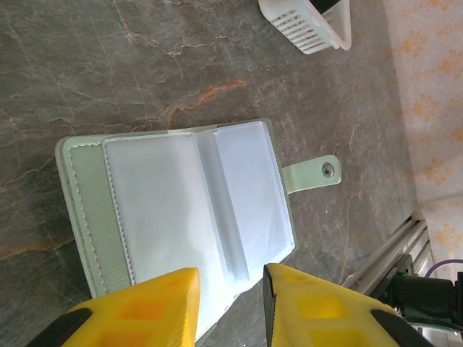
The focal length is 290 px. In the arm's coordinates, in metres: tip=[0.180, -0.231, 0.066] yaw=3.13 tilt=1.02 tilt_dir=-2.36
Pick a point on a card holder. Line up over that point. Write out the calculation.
Card holder: at (166, 209)
Where the gripper would land: (154, 269)
Error right in the image ≈ 0.006 m
Error up in the image ≈ 0.026 m
Image right, in the arm's axes = (cos(yaw), sin(yaw)) = (cos(3.13), sin(3.13)) = (-1.000, 0.012)
Image up, in the arm's axes = (-sin(yaw), cos(yaw)) = (-0.012, -1.000)
Move = error right × image right + error up × image up = 0.006 × (-1.000, 0.012) + 0.026 × (-0.012, -1.000) = (-0.006, -0.026) m
Target = tip + move = (0.180, -0.231) + (-0.006, -0.026) = (0.174, -0.257) m
Distance to move = √((-0.006)² + (-0.026)²) = 0.027 m
Already lined up (within 0.02 m)? 0.027 ≥ 0.02, so no
